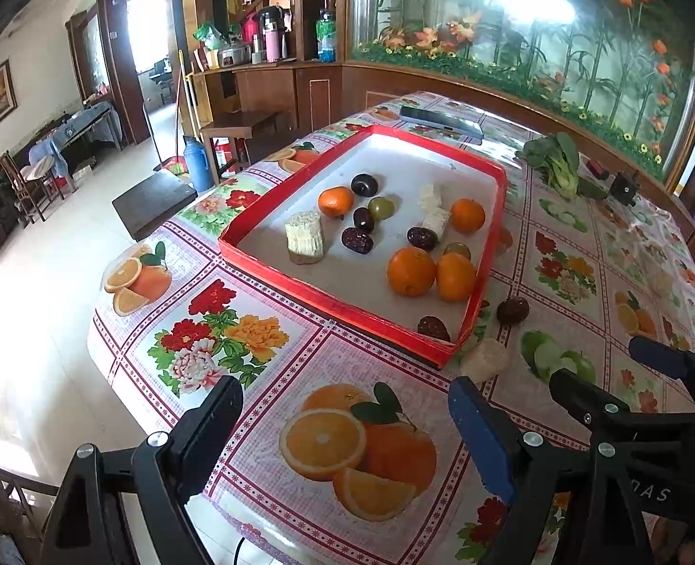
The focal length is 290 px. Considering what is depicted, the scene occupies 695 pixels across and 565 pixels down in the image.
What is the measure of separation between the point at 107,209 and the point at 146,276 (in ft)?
7.449

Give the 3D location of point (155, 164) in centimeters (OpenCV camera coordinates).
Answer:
(-168.8, -107.1, 202.2)

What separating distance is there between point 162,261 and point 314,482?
0.230 meters

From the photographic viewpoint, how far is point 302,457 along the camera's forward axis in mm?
140

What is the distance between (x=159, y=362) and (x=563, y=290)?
1.187 feet

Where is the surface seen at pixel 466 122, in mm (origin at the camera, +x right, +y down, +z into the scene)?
(239, -326, 491)

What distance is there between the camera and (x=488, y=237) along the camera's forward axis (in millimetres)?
266

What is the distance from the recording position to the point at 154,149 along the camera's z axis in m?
2.270

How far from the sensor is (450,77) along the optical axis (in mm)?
1032

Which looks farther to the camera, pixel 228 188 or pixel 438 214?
pixel 228 188

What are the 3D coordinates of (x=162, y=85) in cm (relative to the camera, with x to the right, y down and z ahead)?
(-276.8, -303.3, 296.5)

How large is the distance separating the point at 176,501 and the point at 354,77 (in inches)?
62.98

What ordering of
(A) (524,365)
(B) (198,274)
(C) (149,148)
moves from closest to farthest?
(A) (524,365)
(B) (198,274)
(C) (149,148)

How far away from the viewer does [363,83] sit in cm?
121.9

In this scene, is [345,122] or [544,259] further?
[345,122]

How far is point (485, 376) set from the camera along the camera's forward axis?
168 millimetres

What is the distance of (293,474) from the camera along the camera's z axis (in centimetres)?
13.3

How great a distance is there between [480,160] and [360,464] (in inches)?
14.86

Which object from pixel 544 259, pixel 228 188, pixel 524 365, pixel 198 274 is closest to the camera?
pixel 524 365

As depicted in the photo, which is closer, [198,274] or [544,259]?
[198,274]

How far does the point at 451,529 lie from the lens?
0.111 meters

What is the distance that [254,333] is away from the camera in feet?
0.644

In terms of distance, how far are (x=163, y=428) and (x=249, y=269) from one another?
0.134 meters
